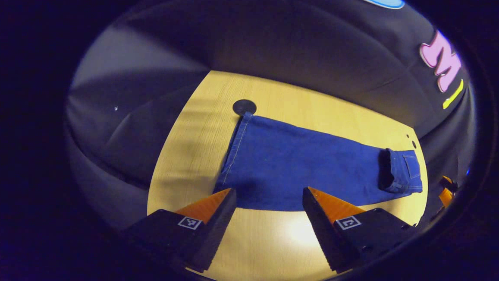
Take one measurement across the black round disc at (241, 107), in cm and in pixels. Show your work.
True size ≈ 5.3 cm
Opposite edges: (233, 109), (256, 105)
Size in the image = √((256 - 233)² + (109 - 105)²) = 23 px
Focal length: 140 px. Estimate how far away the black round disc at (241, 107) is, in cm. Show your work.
Distance = focal length × true size / size in the image = 140 × 5.3 / 23 = 32.3 cm
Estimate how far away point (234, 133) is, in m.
0.266
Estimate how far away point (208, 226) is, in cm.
6.5
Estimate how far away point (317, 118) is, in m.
0.330
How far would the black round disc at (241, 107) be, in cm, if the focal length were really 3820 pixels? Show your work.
Distance = focal length × true size / size in the image = 3820 × 5.3 / 23 = 880.3 cm
